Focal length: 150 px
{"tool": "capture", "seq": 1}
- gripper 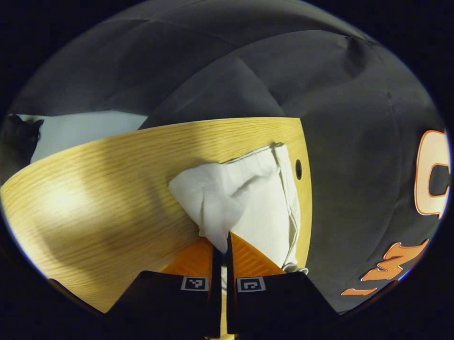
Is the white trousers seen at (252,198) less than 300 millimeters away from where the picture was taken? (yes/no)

Yes

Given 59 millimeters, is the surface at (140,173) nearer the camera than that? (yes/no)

No

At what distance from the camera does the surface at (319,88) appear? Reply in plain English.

297 millimeters or so.

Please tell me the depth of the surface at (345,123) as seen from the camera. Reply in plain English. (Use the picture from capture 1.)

324 millimeters.

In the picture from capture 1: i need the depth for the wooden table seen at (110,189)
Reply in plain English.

Maybe 79 millimeters.

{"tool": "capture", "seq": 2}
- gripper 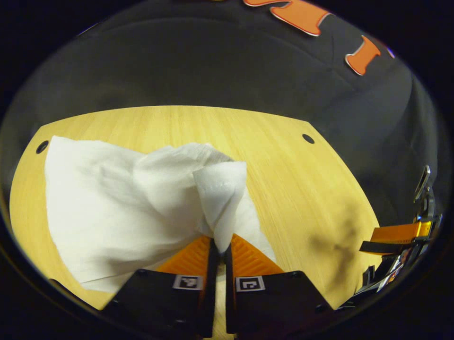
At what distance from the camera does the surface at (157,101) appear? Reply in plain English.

The camera is 327 millimeters from the surface at (157,101).

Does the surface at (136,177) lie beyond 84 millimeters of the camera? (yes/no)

Yes

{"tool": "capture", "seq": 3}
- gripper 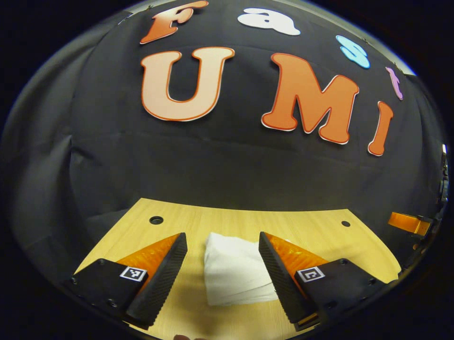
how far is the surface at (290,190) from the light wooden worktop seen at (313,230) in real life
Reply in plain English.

They're about 216 millimeters apart.

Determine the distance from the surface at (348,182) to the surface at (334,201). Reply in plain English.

Looks like 120 millimeters.

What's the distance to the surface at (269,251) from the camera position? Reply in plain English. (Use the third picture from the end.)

That's 201 millimeters.

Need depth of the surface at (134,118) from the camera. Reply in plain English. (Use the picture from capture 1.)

Depth: 475 millimeters.

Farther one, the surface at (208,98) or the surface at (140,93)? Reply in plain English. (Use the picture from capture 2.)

Farther: the surface at (208,98)

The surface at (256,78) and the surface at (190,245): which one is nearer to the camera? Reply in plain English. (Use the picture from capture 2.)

The surface at (190,245), I think.

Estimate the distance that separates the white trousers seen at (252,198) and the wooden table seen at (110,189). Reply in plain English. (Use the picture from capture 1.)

About 146 millimeters apart.

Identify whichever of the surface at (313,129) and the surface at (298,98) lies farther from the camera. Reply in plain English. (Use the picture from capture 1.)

Farther: the surface at (313,129)

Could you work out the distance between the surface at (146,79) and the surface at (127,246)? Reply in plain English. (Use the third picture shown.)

625 millimeters

